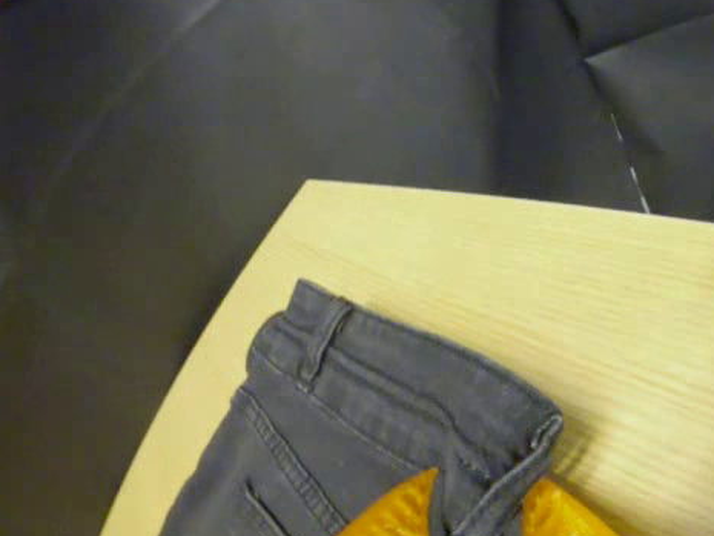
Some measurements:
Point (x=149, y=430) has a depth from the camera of 17 inches.
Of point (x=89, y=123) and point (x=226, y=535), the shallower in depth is point (x=226, y=535).
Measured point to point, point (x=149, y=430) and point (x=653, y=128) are 30 inches apart.
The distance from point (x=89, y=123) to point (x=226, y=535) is 14 inches.
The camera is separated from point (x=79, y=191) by 14 inches.
